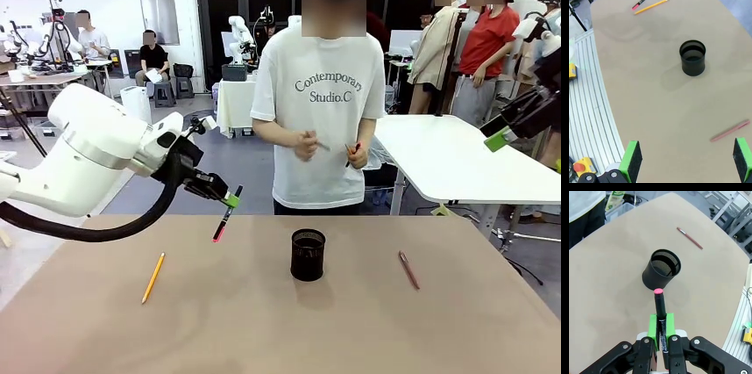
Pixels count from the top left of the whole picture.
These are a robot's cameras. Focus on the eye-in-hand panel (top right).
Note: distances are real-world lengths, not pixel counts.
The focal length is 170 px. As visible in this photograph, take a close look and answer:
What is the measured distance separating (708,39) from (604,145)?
613 mm

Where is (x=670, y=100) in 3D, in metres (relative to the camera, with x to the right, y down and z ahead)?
(0.034, 0.030, 0.581)

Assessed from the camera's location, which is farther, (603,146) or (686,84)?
(603,146)

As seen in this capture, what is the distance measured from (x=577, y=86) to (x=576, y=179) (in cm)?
46.0

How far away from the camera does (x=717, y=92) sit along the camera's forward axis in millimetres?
556

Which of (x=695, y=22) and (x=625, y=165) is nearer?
(x=625, y=165)

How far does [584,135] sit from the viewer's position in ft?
2.46

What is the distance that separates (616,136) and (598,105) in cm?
18.0

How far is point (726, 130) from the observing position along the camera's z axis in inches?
19.94

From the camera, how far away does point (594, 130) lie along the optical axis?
0.75 metres

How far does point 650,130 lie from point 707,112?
19.2cm

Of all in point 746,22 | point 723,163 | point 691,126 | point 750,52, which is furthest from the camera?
point 746,22

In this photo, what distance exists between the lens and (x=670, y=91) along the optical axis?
59.2 cm

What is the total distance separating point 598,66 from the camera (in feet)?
2.83

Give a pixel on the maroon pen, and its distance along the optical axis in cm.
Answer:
(730, 131), 49.7 cm

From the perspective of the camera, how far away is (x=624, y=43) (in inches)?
28.12

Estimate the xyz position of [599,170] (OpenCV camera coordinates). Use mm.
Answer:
(-273, 336, 679)

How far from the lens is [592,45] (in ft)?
3.07
